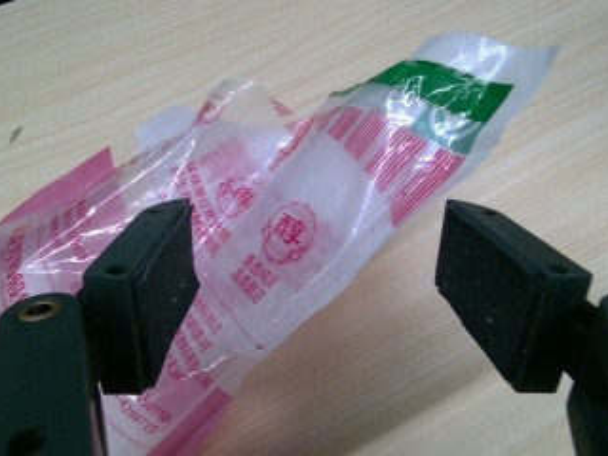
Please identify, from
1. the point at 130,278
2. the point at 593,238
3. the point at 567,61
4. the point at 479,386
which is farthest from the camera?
the point at 567,61

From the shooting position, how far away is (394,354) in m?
0.154

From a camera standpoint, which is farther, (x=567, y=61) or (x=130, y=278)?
(x=567, y=61)

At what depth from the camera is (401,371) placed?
15.0 centimetres

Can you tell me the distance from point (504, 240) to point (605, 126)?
0.180 meters

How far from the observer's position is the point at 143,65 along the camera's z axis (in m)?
0.287

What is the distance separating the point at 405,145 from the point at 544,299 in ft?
0.190

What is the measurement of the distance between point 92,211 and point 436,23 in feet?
0.824

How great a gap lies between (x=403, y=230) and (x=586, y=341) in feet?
0.389

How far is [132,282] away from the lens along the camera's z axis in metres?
0.068

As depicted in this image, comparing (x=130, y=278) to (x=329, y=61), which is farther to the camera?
(x=329, y=61)

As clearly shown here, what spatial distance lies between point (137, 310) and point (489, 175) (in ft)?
0.585

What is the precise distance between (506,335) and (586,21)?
27.4 centimetres

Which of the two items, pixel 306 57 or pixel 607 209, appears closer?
pixel 607 209

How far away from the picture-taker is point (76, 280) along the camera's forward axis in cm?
12.7

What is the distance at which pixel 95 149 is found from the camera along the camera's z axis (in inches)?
9.45

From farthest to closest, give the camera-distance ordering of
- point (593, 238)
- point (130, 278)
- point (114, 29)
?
point (114, 29) > point (593, 238) > point (130, 278)

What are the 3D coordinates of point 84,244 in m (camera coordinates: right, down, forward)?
(-0.073, 0.005, 0.134)

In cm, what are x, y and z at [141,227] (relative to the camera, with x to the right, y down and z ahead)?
(-3.4, 0.0, 8.4)

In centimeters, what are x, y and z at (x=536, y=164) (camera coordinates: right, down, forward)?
(11.1, -3.1, 20.0)

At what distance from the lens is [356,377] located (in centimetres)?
15.0

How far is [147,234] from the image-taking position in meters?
0.081

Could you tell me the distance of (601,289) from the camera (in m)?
0.161
